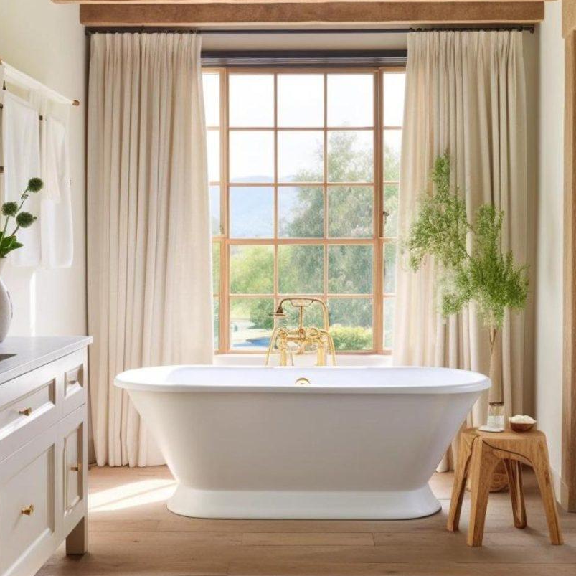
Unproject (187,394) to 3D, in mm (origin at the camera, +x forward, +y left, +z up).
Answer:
(3701, 445, -469)

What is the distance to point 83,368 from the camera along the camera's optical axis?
10.9 ft

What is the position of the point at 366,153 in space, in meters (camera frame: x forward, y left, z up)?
(4.86, -0.46, 0.79)

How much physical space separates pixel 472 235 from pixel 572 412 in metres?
1.14

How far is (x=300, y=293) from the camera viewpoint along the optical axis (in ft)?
16.1

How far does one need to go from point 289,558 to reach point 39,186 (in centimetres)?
176

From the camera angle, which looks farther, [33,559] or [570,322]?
[570,322]

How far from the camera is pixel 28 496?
267 cm

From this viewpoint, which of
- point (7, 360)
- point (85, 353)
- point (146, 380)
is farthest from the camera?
point (146, 380)

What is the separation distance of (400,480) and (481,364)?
1065 mm

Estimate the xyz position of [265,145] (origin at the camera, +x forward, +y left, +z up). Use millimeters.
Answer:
(4886, 131, 839)

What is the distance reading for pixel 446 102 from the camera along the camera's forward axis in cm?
462

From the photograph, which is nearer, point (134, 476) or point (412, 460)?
point (412, 460)

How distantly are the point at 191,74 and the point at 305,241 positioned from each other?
1.16 meters

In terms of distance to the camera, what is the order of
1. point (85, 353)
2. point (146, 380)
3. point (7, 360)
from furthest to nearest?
point (146, 380) > point (85, 353) > point (7, 360)

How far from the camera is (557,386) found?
4.22m

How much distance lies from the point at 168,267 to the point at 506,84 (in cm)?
214

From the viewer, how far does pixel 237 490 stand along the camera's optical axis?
12.9ft

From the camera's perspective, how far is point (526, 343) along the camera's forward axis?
4723 mm

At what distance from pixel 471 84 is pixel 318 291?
4.81 ft

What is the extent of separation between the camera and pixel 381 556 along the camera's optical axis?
3.40 meters

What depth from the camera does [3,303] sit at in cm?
294

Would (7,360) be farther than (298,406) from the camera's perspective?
No
